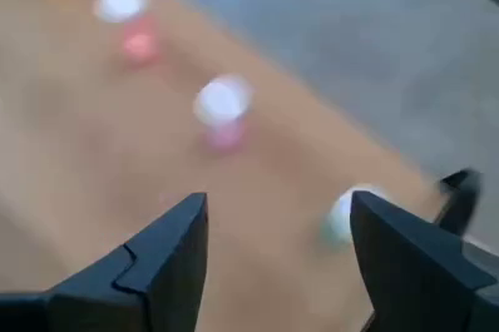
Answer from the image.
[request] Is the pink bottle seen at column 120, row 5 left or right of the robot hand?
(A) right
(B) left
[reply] (B) left
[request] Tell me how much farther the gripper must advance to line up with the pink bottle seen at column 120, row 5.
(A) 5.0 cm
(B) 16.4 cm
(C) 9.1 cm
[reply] (B) 16.4 cm
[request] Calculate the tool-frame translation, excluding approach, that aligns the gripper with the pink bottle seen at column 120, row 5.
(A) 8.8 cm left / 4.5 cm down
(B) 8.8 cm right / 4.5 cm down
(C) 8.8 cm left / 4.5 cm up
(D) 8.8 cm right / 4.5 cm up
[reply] (C) 8.8 cm left / 4.5 cm up
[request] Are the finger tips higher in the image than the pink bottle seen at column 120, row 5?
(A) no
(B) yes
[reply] (A) no
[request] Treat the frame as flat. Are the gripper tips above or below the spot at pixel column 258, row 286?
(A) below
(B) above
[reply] (B) above
